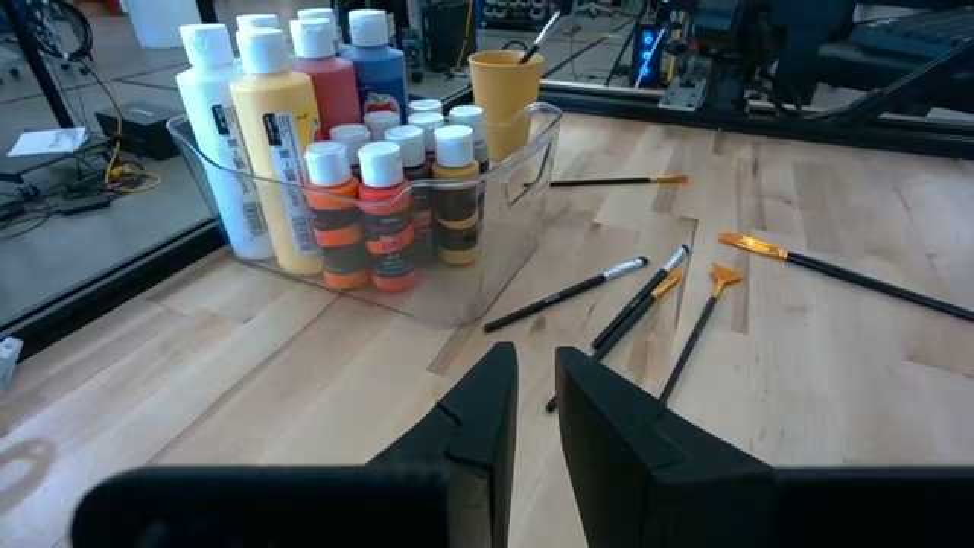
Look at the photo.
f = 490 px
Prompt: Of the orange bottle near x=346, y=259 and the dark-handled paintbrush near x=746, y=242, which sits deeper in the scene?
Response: The dark-handled paintbrush

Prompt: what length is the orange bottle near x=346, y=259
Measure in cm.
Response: About 10.2 cm

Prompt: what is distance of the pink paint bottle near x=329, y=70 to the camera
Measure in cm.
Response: About 33.7 cm

